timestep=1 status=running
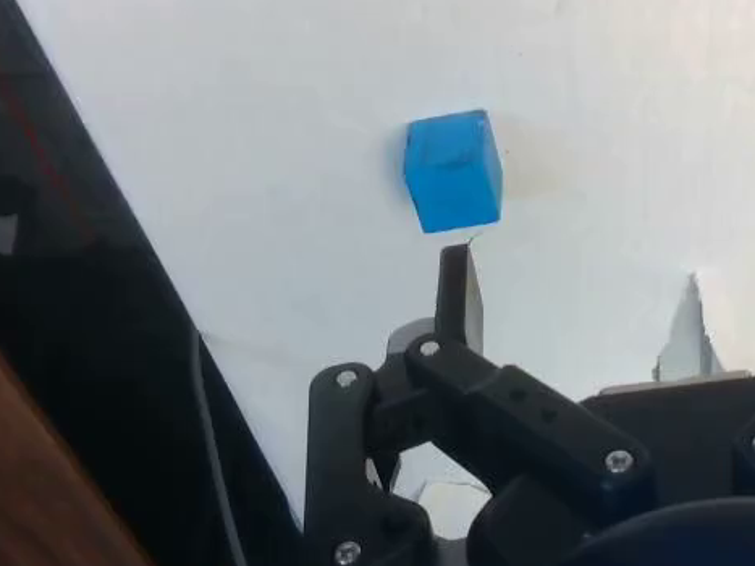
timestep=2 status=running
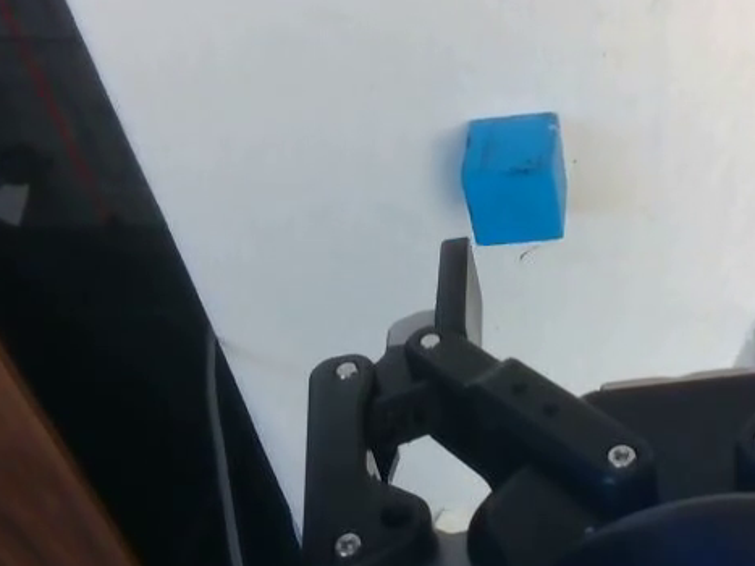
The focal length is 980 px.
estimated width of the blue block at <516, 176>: 54 millimeters
